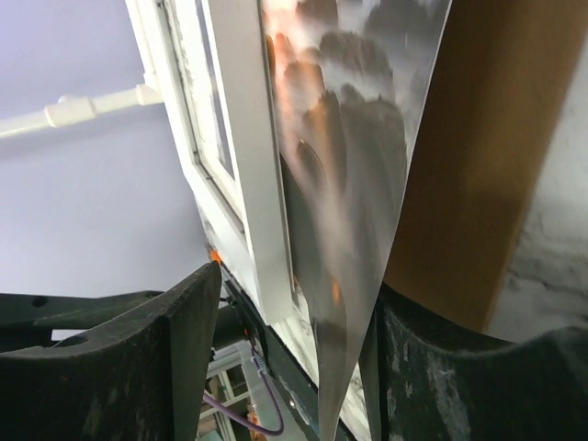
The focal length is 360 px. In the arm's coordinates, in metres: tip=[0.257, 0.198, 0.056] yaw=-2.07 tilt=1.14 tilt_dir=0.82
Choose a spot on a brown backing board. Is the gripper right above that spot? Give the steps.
Brown backing board: pixel (469, 138)
Where the gripper would land: (366, 241)
Gap right in the image ~ 0.038 m
Gap up in the image ~ 0.064 m
Image right, in the arm's axes = (cos(yaw), sin(yaw)) = (cos(-2.07), sin(-2.07)) = (-0.479, -0.878)
Image up, in the arm's axes = (-sin(yaw), cos(yaw)) = (0.878, -0.479)
Move = gap right * image right + gap up * image up = 0.038 * (-0.479, -0.878) + 0.064 * (0.878, -0.479) = (0.038, -0.064) m
New position = tip + move = (0.257, 0.198) + (0.038, -0.064) = (0.295, 0.134) m
Distance to move = sqrt(0.038**2 + (-0.064)**2) = 0.074 m
Lined up (within 0.02 m)? 0.074 >= 0.02, so no
